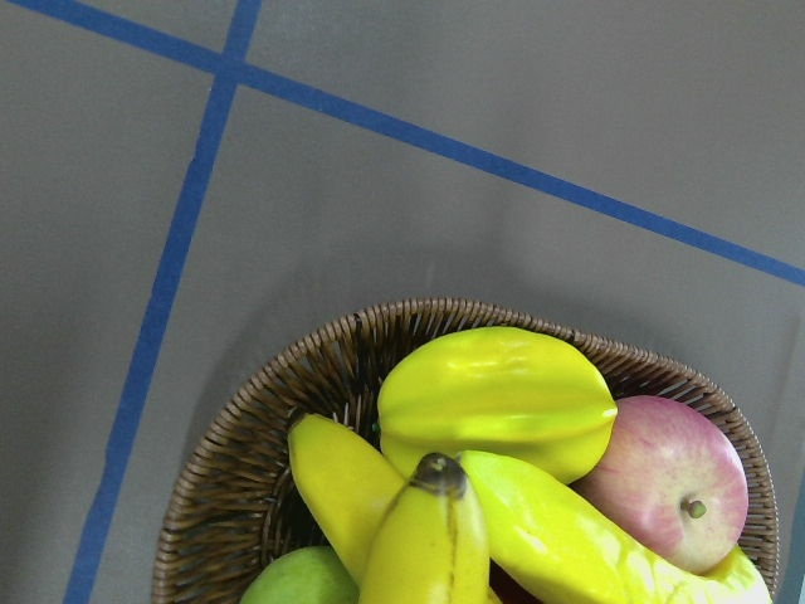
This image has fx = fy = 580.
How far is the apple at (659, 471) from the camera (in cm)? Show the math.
True span ≈ 7.2 cm
Edge pixels: (610, 440), (744, 525)
Span in pixels = √((744 − 610)² + (525 − 440)²) = 159 px
Distance from the camera = focal length × true span / span in pixels = 580 × 7.2 / 159 = 26.3 cm
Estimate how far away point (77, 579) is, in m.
0.247
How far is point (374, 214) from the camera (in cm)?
28.3
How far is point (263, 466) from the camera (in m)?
0.254
